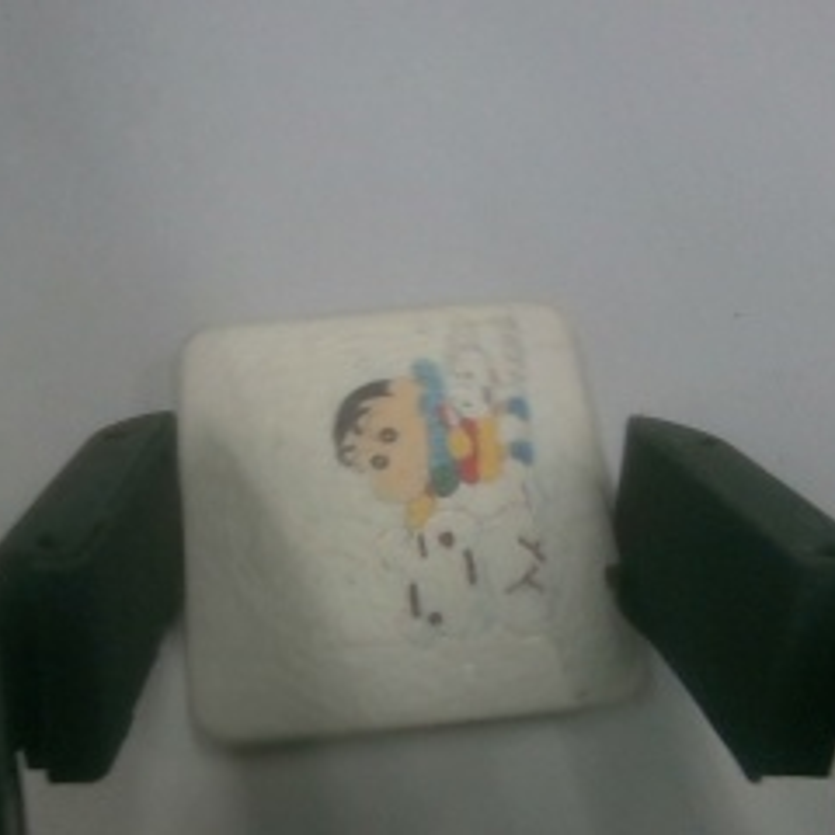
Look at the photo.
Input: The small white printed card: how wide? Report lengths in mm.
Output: 50 millimetres
